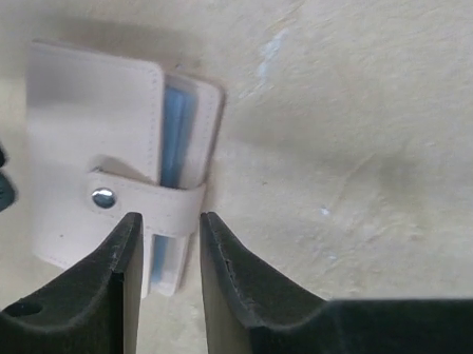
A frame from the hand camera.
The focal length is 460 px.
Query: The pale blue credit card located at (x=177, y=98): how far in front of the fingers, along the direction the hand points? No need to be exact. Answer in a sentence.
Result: The fingertips would draw level with the pale blue credit card located at (x=177, y=98) after a forward move of 5 cm.
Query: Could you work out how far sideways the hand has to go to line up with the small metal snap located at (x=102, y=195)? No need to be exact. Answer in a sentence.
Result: The TCP must translate sideways to align with the small metal snap located at (x=102, y=195), by 3 cm left.
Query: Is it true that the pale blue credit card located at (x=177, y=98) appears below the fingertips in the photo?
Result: No.
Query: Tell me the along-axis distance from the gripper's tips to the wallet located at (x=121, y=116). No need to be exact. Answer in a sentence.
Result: Along the tool axis, the wallet located at (x=121, y=116) sits beyond the tool tip by 5 cm.
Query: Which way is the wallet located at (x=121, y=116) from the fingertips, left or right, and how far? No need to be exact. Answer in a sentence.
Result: Measured left/right from the fingertips, the wallet located at (x=121, y=116) sits 2 cm left.
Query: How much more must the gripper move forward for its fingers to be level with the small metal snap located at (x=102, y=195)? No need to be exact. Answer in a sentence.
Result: The remaining forward travel before the fingers are even with the small metal snap located at (x=102, y=195) is 3 cm.
